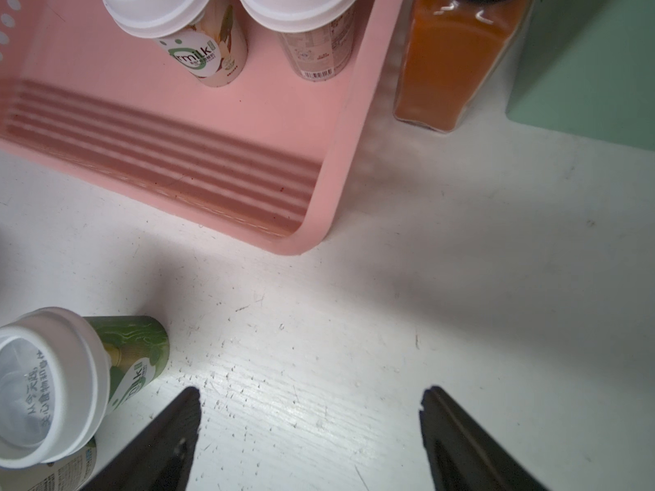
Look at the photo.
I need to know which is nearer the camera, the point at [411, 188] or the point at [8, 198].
The point at [411, 188]

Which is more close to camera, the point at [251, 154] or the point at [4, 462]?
The point at [4, 462]

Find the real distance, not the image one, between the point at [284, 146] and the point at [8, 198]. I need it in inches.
9.9 in

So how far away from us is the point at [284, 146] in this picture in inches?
7.8 in

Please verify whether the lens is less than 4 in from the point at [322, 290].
No

